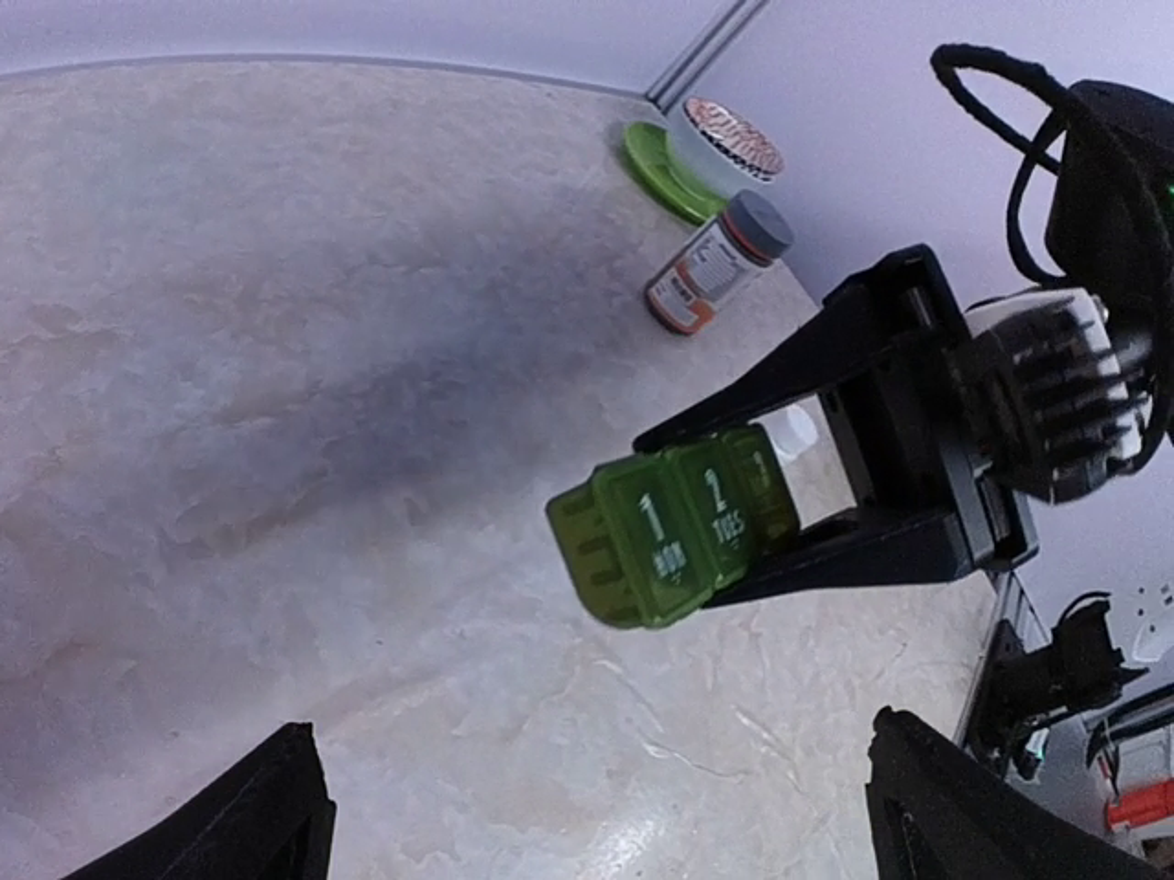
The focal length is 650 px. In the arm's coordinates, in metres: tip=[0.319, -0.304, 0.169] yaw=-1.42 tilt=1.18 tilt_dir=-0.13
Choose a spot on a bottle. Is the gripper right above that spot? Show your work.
Bottle: at (740, 242)
Where the gripper would land: (349, 799)
Gap right in the picture ≈ 0.163 m
Gap up in the picture ≈ 0.329 m
Picture right, in the arm's axes = (cos(yaw), sin(yaw)) = (cos(-1.42), sin(-1.42)) = (0.150, -0.989)
Picture up, in the arm's axes = (-sin(yaw), cos(yaw)) = (0.989, 0.150)
Move = gap right * picture right + gap up * picture up = 0.163 * (0.150, -0.989) + 0.329 * (0.989, 0.150) = (0.350, -0.112) m
Target = tip + move = (0.319, -0.304) + (0.350, -0.112) = (0.669, -0.416) m
Distance to move = sqrt(0.350^2 + (-0.112)^2) = 0.367 m
Lined up (within 0.02 m)? 0.367 >= 0.02, so no
